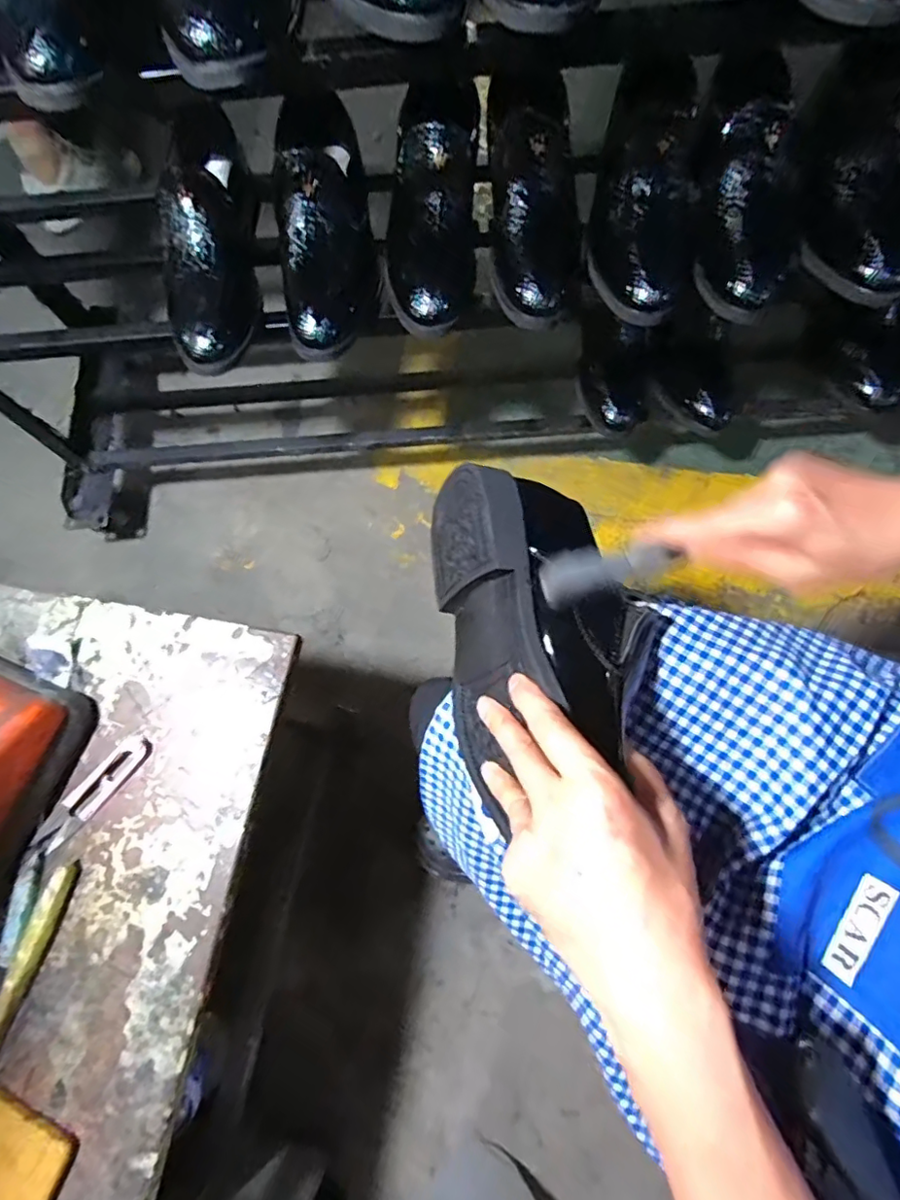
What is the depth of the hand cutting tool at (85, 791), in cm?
42.4
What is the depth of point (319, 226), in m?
0.51
